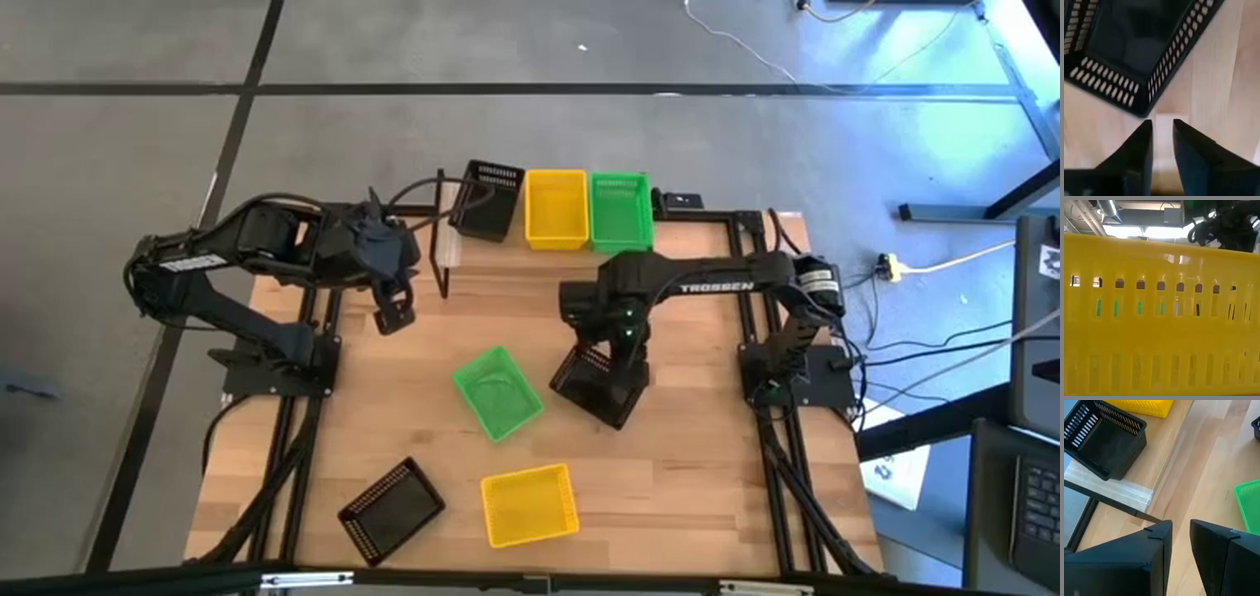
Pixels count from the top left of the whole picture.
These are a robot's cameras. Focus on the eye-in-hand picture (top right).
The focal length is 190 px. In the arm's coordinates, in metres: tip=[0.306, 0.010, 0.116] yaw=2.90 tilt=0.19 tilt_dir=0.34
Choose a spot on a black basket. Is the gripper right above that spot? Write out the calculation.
Black basket: at (1132, 41)
Where the gripper would land: (1168, 79)
Error right in the image ≈ -0.046 m
Error up in the image ≈ 0.027 m
Image right, in the arm's axes = (cos(yaw), sin(yaw)) = (cos(2.90), sin(2.90)) = (-0.971, 0.239)
Image up, in the arm's axes = (-sin(yaw), cos(yaw)) = (-0.239, -0.971)
Move = error right × image right + error up × image up = -0.046 × (-0.971, 0.239) + 0.027 × (-0.239, -0.971) = (0.038, -0.037) m
Goal = tip + move = (0.306, 0.010) + (0.038, -0.037) = (0.344, -0.027) m
Distance to move = √(0.038² + (-0.037)²) = 0.053 m
Lined up (within 0.02 m)? 0.053 ≥ 0.02, so no
